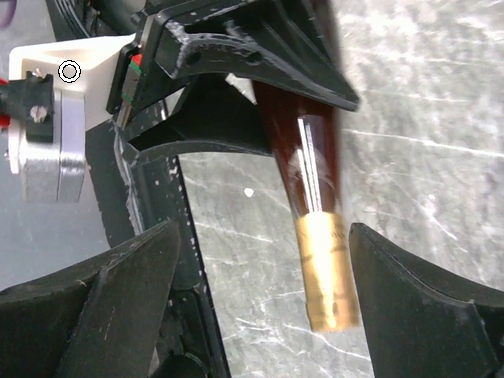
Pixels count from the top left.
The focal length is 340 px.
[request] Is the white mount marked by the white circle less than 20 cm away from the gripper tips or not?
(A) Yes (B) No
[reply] (A)
